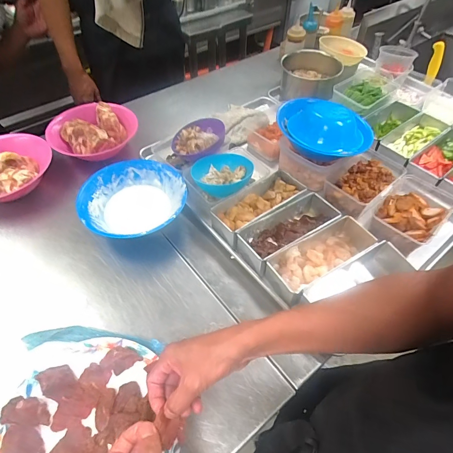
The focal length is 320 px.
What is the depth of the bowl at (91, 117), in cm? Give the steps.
Endpoints: (45, 132), (137, 132)
Actual span ≈ 23.4 cm
Span in the image = 137 - 45 = 92 px
Distance = focal length * actual span / span in the image = 320 * 23.4 / 92 = 81.4 cm
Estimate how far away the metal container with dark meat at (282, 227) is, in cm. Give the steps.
Endpoints: (242, 257), (325, 200)
Actual span ≈ 20.8 cm
Span in the image = sqrt((325 - 242)^2 + (257 - 200)^2) = 101 px
Distance = focal length * actual span / span in the image = 320 * 20.8 / 101 = 65.9 cm
